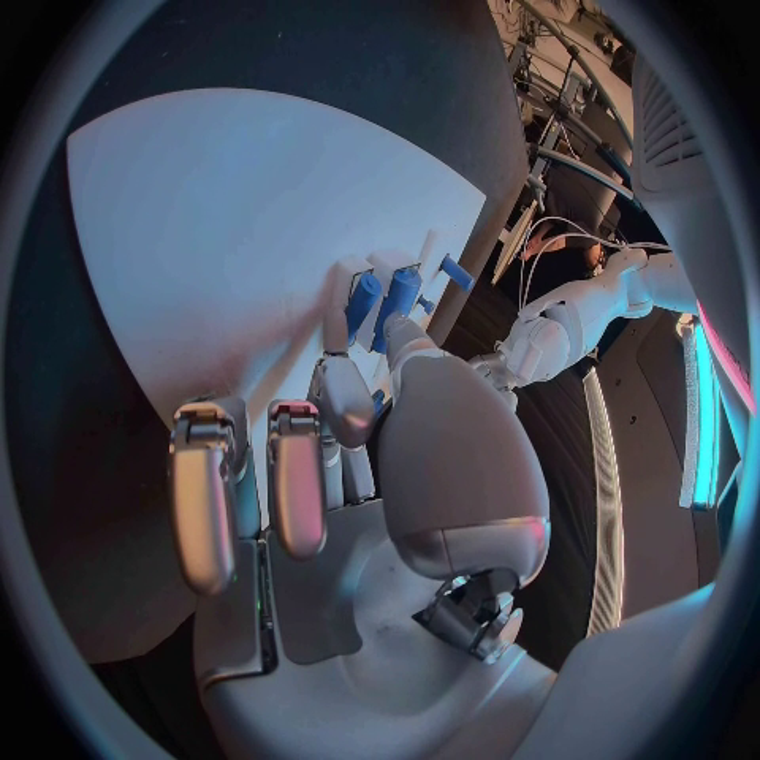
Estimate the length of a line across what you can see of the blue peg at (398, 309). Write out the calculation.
Real size ≈ 2.1 cm
Opposite edges: (382, 303), (408, 313)
Size in the image = √((408 - 382)² + (313 - 303)²) = 28 px
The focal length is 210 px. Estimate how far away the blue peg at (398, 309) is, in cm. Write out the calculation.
Depth = focal length × real size / size in the image = 210 × 2.1 / 28 = 15.8 cm
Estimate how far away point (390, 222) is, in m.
0.14
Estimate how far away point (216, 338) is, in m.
0.08
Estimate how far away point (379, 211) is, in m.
0.12
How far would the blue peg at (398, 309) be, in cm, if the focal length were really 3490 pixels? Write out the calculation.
Depth = focal length × real size / size in the image = 3490 × 2.1 / 28 = 261.8 cm
